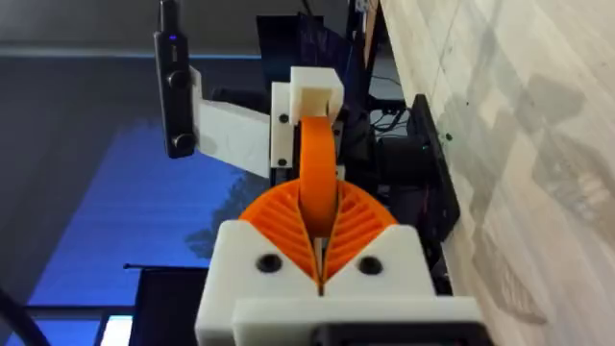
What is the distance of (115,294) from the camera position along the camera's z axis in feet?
7.80

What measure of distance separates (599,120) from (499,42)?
135 mm

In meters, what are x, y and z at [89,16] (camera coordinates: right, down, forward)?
(-1.935, -1.318, 3.058)

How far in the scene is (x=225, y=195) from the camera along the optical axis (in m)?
2.73

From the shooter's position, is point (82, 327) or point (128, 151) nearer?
point (82, 327)

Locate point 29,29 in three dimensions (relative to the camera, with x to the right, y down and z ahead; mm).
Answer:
(-2511, -1233, 3121)

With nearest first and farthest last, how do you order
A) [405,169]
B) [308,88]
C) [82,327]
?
[308,88] < [405,169] < [82,327]

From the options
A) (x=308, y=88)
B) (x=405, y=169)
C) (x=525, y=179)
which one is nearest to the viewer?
(x=308, y=88)

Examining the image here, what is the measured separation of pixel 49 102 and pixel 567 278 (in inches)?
147.72

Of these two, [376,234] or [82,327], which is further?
[82,327]

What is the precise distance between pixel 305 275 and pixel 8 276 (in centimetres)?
314.5

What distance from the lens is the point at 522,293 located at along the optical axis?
26.7cm

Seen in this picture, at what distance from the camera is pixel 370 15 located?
1439 mm

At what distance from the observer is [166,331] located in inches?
58.95

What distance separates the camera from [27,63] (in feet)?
10.46

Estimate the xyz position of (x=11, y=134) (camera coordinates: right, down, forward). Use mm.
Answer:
(-2456, -277, 2867)

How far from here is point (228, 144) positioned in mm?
344

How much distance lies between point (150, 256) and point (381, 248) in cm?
270.6

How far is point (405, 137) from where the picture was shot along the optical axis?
17.76 inches

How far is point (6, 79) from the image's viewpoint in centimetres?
310.6

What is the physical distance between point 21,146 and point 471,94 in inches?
138.05

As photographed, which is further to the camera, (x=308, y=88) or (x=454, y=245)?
(x=454, y=245)

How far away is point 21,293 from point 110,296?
1.905 ft
